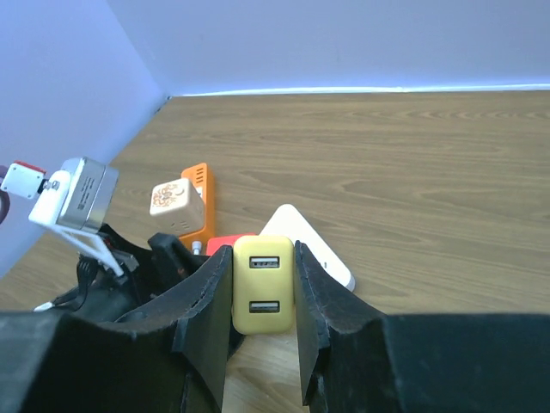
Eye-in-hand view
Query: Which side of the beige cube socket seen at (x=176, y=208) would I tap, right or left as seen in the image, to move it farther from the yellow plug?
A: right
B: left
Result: A
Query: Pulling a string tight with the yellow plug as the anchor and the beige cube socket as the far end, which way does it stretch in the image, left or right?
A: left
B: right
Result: A
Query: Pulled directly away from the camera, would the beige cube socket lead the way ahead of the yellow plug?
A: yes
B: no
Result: A
